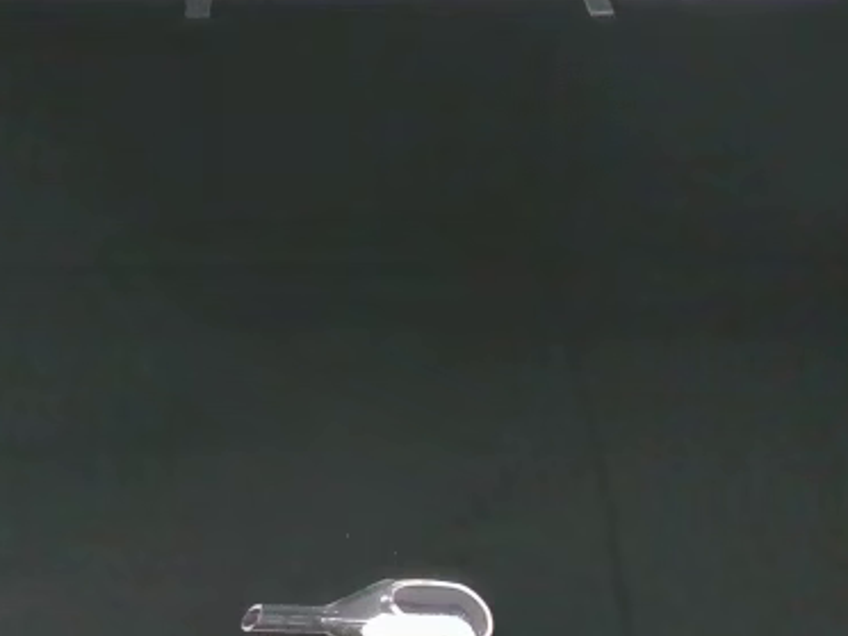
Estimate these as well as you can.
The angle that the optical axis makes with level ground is 41 deg.
